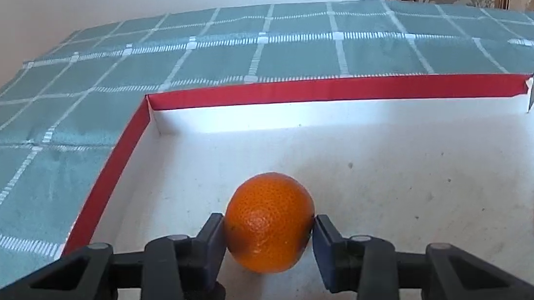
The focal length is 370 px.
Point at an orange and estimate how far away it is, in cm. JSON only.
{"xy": [270, 221], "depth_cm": 13.1}
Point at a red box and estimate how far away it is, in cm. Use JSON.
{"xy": [329, 90], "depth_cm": 25.3}
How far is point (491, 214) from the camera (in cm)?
17.8
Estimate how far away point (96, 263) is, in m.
0.081
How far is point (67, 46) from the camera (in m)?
0.526
